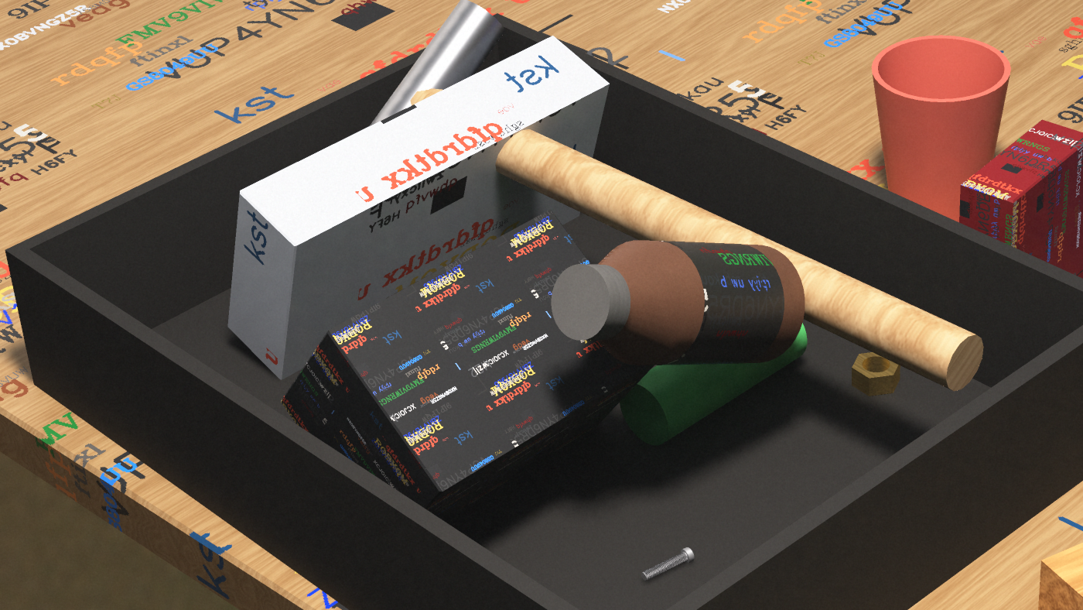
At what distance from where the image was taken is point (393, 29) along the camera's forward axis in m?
1.463

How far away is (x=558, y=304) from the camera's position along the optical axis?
3.295 ft

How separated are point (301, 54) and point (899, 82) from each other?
367 millimetres

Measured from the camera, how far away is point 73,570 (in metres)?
1.852

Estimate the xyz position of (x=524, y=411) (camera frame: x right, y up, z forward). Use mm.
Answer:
(-7, -43, 1037)

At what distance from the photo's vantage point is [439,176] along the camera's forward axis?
45.51 inches

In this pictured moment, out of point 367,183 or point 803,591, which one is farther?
point 367,183

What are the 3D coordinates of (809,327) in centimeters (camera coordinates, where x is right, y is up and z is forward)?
(12.5, -1.1, 118.3)

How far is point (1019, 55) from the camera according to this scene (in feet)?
4.565

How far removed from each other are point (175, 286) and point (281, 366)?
8.3 cm

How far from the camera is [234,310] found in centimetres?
117.9

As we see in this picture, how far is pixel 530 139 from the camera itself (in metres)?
1.175

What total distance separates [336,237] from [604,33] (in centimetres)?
36.1

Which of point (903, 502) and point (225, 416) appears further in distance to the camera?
point (225, 416)

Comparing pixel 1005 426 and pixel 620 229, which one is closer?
pixel 1005 426

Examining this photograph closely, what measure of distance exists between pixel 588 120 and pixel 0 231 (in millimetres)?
316

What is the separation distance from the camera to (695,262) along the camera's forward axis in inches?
40.21
